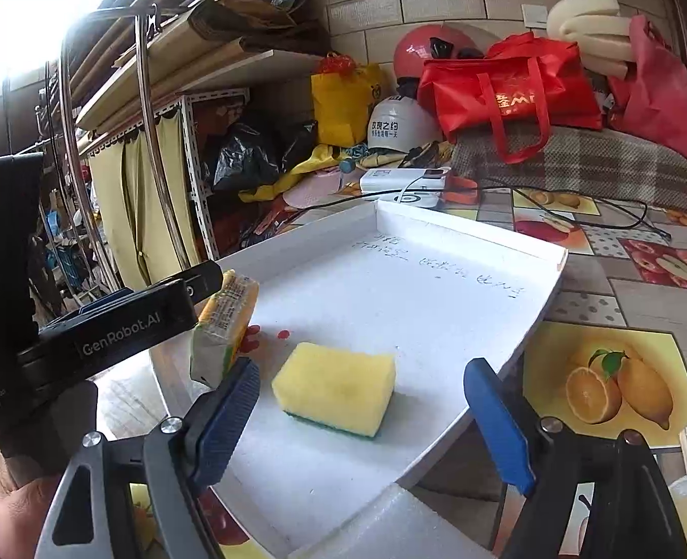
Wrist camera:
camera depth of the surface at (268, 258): 32 centimetres
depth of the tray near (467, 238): 31 centimetres
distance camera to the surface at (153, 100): 76 centimetres
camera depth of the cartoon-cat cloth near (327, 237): cartoon-cat cloth not found
